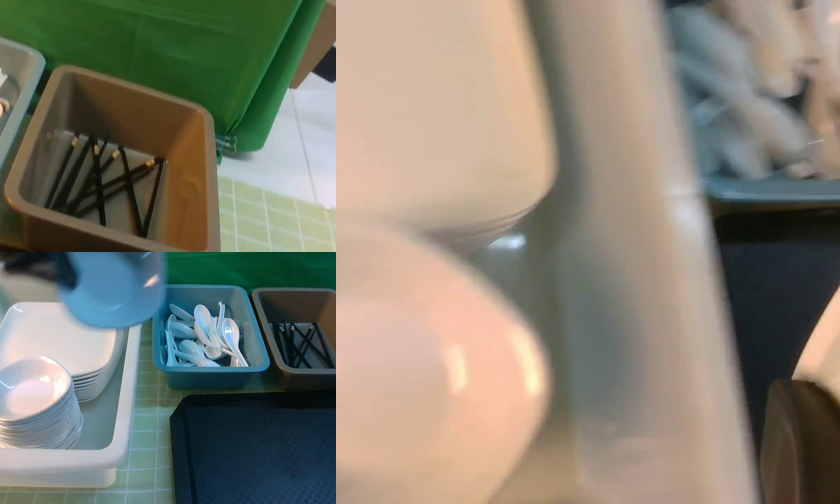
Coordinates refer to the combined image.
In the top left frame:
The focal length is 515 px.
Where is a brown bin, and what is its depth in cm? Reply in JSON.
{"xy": [117, 245], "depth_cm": 51.5}
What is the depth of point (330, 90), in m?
1.086
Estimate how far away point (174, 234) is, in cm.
63.0
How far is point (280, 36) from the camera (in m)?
0.633
